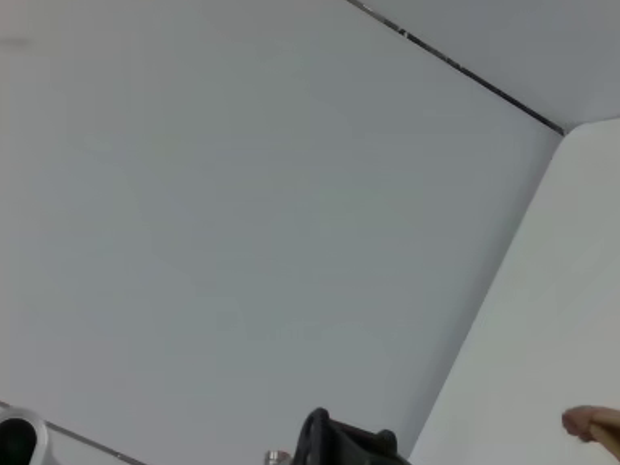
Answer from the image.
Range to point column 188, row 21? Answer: 0.743 m
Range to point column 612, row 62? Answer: 0.659 m
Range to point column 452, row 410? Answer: 0.764 m
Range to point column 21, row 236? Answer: 0.717 m
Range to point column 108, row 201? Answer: 0.734 m
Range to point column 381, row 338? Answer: 0.799 m
